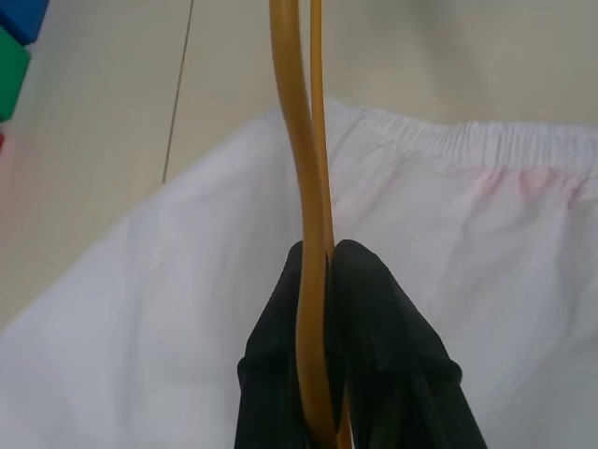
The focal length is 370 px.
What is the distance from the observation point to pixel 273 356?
0.061 metres

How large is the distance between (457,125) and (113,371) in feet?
0.841

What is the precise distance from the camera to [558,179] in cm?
19.1

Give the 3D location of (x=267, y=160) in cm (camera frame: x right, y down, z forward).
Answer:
(-2.0, -4.5, 24.8)

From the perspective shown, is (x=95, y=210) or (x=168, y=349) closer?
(x=168, y=349)

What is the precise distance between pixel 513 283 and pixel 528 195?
0.049 m

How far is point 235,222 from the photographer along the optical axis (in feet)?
0.777

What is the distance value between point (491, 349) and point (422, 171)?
0.332 ft

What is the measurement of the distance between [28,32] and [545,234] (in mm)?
585

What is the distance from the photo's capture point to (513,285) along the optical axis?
0.176m

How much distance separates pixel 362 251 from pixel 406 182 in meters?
0.145

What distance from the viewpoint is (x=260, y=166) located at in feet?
0.813

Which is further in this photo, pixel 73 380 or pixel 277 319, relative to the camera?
pixel 73 380

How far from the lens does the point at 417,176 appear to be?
214 millimetres

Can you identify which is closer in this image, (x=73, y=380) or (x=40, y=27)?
(x=73, y=380)

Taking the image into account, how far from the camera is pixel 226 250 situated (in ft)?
0.755

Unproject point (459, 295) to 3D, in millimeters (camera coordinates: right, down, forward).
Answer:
(79, 33, 180)

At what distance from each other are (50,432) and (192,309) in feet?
0.375

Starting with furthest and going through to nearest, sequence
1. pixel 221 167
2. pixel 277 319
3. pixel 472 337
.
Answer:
pixel 221 167 → pixel 472 337 → pixel 277 319

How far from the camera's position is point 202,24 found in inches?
14.35

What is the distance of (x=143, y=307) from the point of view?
23.3 cm

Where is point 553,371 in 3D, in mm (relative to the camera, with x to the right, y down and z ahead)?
(111, 63, 157)

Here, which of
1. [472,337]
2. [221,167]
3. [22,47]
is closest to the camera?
[472,337]
